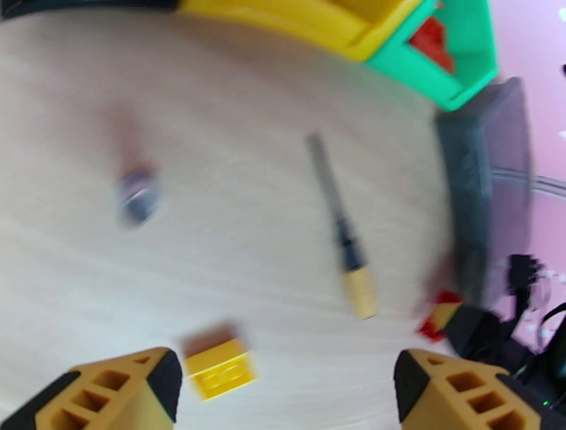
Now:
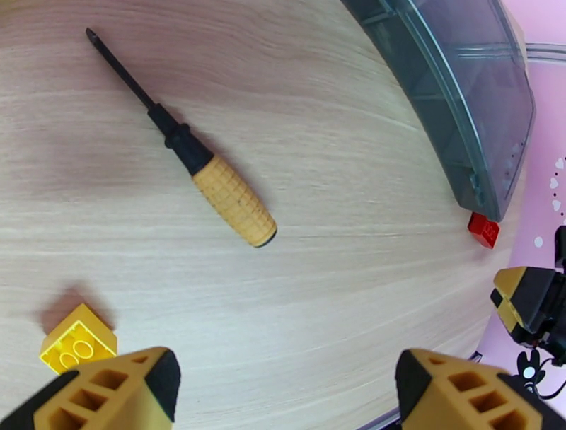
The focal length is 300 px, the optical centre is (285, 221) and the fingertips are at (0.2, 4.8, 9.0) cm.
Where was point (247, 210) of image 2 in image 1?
[369, 298]
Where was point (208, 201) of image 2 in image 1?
[349, 288]
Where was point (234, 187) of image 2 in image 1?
[369, 284]
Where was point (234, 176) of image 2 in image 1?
[369, 277]
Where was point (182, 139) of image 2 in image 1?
[349, 248]
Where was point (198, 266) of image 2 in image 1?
[321, 323]
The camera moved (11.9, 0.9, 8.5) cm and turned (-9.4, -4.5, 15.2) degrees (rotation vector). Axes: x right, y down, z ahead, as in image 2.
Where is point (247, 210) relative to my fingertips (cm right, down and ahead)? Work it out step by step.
In image 1: (369, 298)
Lens distortion: small
Corrected for the turn = (369, 298) rotated by (9.4, 4.5, -15.2) degrees = (404, 221)
Shift in x = 404 - 247 = 157 px
Pixels from centre = 404 - 285 = 119 px
Depth = (focal length × move right - pixels from centre × move ahead) / shift = (300 × 11.9 - 119 × 8.5) / 157 = (3570 - 1011.5) / 157 = 2558.5 / 157 = 16.3 cm
Right of the camera = (x - centre x) × depth / focal length = (247 - 285) × 16.3 / 300 = -2.1 cm
Down from the camera = (y - centre y) × depth / focal length = (210 - 221) × 16.3 / 300 = -0.6 cm
From the fingertips = (right, down, depth) - fingertips = (-2.1, -0.6, 16.3) - (0.2, 4.8, 9.0) = (-2.3, -5.4, 7.3) cm
Between the fingers? no
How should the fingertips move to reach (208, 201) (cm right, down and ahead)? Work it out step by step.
In image 1: (349, 288)
Lens distortion: small
Corrected for the turn = (349, 288) rotated by (9.4, 4.5, -15.2) degrees = (382, 217)
Shift in x = 382 - 208 = 174 px
Pixels from centre = 382 - 285 = 97 px
Depth = (focal length × move right - pixels from centre × move ahead) / shift = (300 × 11.9 - 97 × 8.5) / 174 = (3570 - 824.5) / 174 = 2745.5 / 174 = 15.8 cm
Right of the camera ≈ -4.2 cm
Down from the camera ≈ -1.0 cm
From the fingertips = (right, down, depth) - fingertips = (-4.2, -1.0, 15.8) - (0.2, 4.8, 9.0) = (-4.4, -5.8, 6.8) cm
Between the fingers? no
